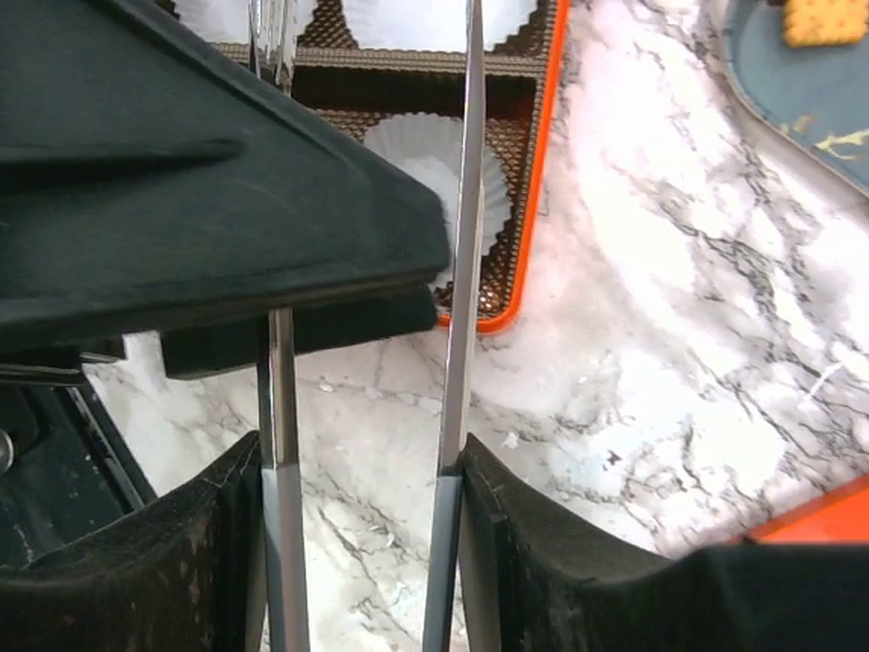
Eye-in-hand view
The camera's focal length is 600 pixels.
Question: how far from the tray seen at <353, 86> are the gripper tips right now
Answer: 0.19 m

